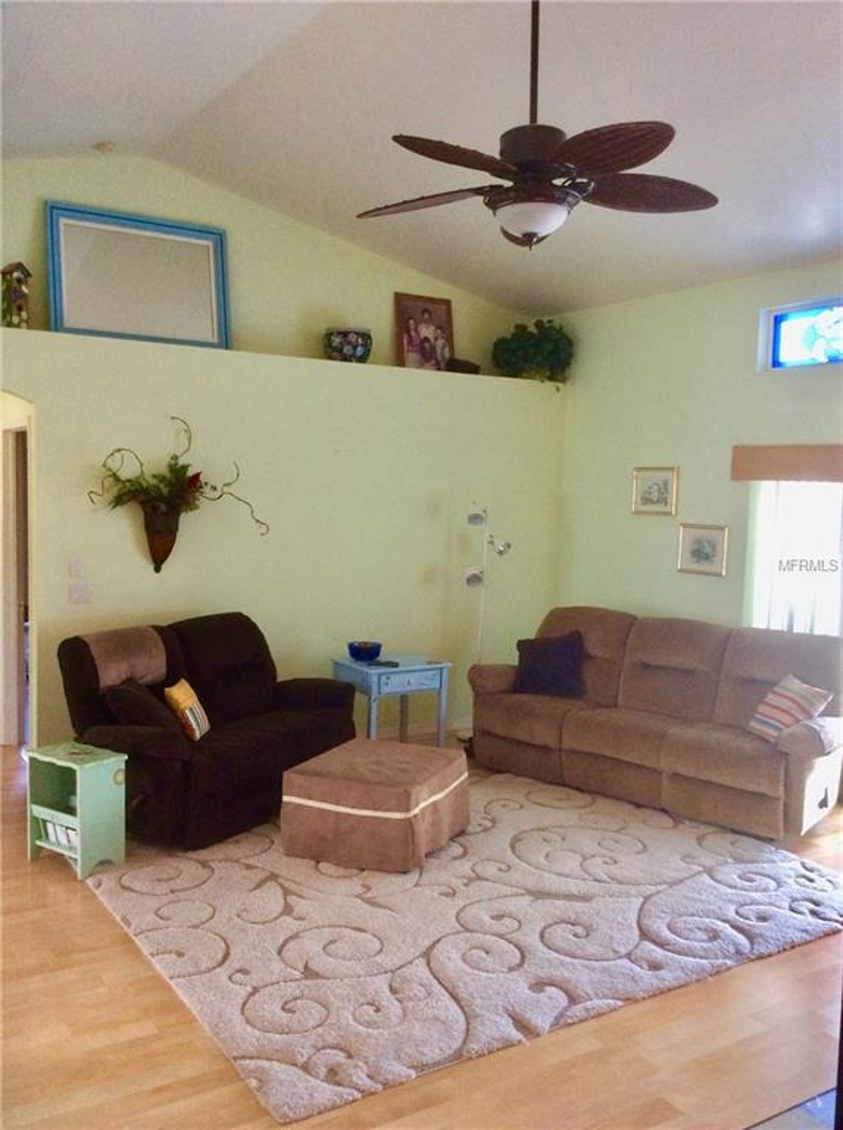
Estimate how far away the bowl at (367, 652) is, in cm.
680.4
